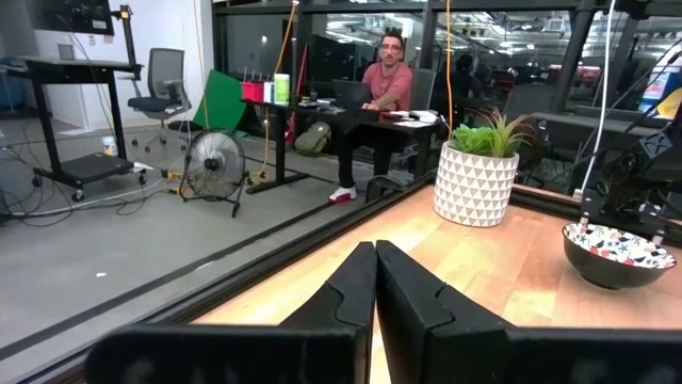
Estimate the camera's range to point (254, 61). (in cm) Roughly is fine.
387
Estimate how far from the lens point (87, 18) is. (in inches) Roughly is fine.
100
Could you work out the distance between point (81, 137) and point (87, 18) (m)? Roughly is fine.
1.46
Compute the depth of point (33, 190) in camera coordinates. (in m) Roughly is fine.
2.55
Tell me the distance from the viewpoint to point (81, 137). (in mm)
3531
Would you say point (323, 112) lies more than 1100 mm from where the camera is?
Yes
